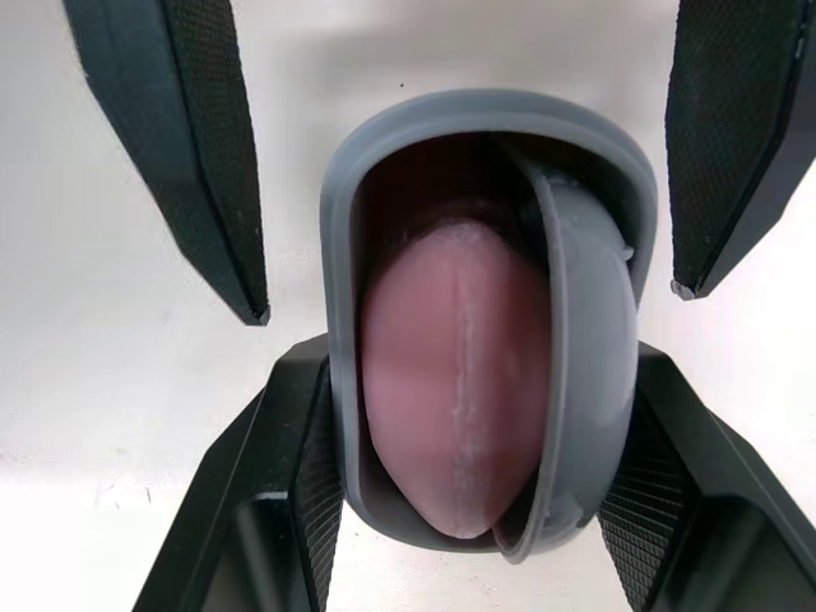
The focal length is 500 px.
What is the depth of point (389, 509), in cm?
7.2
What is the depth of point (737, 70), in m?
0.065
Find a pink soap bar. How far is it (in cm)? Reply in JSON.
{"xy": [457, 309], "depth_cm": 5.6}
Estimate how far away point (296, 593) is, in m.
0.063
